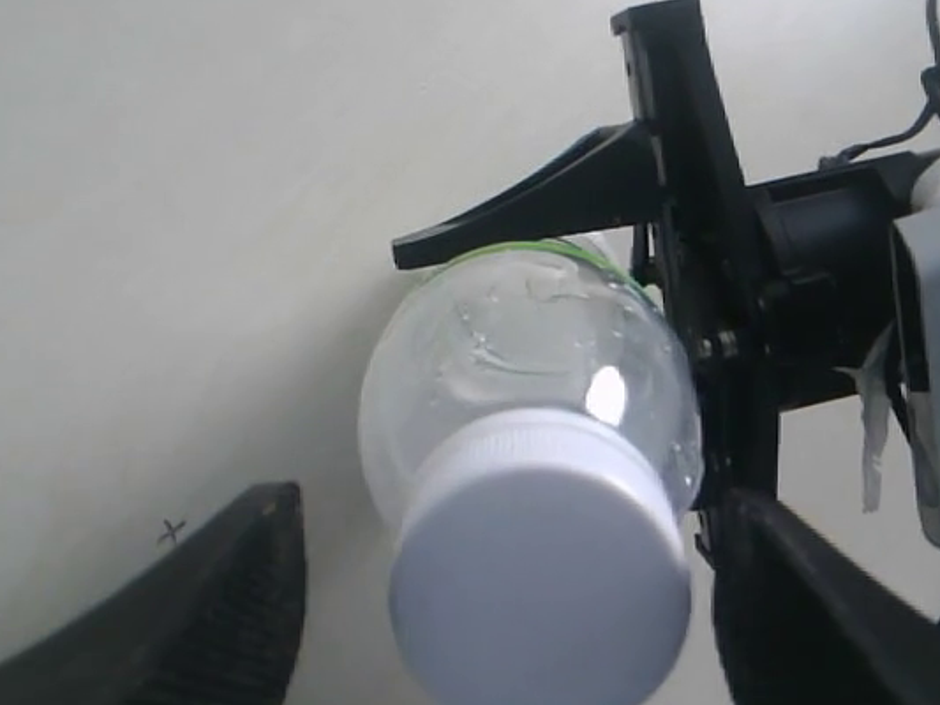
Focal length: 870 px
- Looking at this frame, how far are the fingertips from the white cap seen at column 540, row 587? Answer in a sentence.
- Measured from the fingertips, the white cap seen at column 540, row 587 is 0.014 meters away.
